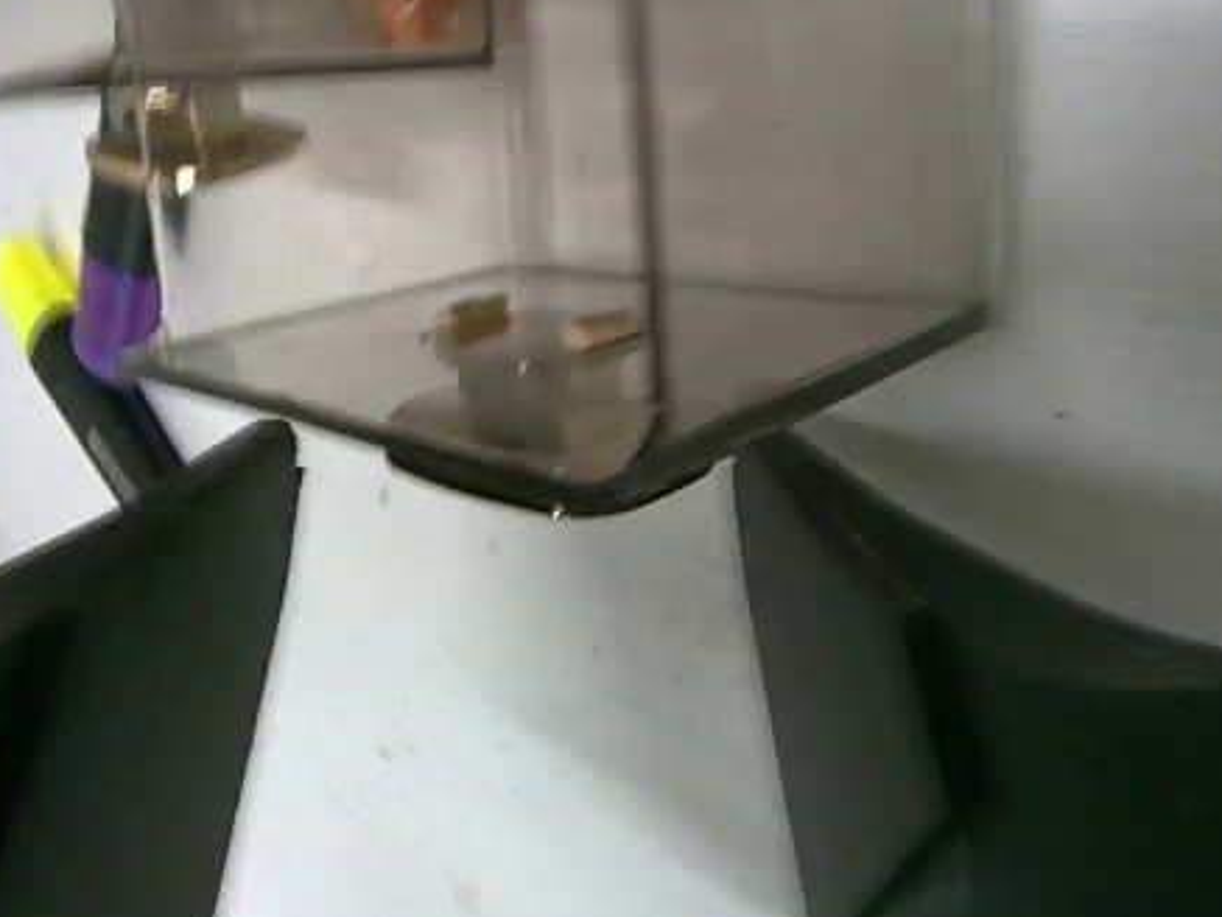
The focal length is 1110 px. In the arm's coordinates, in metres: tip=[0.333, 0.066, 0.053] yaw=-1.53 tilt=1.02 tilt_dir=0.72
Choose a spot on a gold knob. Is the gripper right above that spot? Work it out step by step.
Gold knob: at (199, 135)
Where the gripper would land: (659, 399)
Gap right in the image ~ -0.053 m
Gap up in the image ~ 0.041 m
Image right, in the arm's axes = (cos(yaw), sin(yaw)) = (cos(-1.53), sin(-1.53)) = (0.041, -0.999)
Image up, in the arm's axes = (-sin(yaw), cos(yaw)) = (0.999, 0.041)
Move = gap right * image right + gap up * image up = -0.053 * (0.041, -0.999) + 0.041 * (0.999, 0.041) = (0.039, 0.055) m
Goal = tip + move = (0.333, 0.066) + (0.039, 0.055) = (0.372, 0.121) m
Distance to move = sqrt(0.039**2 + 0.055**2) = 0.067 m
Lined up (within 0.02 m)? 0.067 >= 0.02, so no
